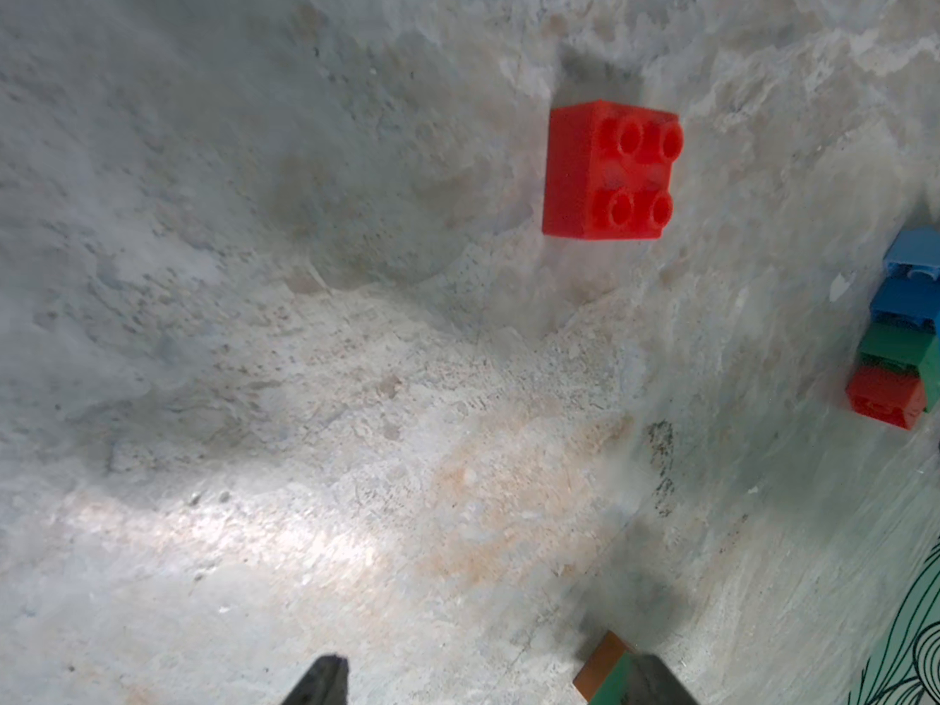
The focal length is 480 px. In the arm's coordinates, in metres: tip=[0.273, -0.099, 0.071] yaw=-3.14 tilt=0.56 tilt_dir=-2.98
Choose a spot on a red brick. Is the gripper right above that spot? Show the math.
Red brick: pixel (610, 172)
Where the gripper would land: (376, 509)
Offset right in the picture ≈ 0.066 m
Offset up in the picture ≈ 0.088 m
Picture right, in the arm's axes = (cos(yaw), sin(yaw)) = (cos(-3.14), sin(-3.14)) = (-1.000, -0.002)
Picture up, in the arm's axes = (-sin(yaw), cos(yaw)) = (0.002, -1.000)
Move = offset right · picture right + offset up · picture up = 0.066 · (-1.000, -0.002) + 0.088 · (0.002, -1.000) = (-0.066, -0.088) m
New position = tip + move = (0.273, -0.099) + (-0.066, -0.088) = (0.207, -0.187) m
Length of the move = √((-0.066)² + (-0.088)²) = 0.110 m
Lined up (within 0.02 m)? 0.110 ≥ 0.02, so no
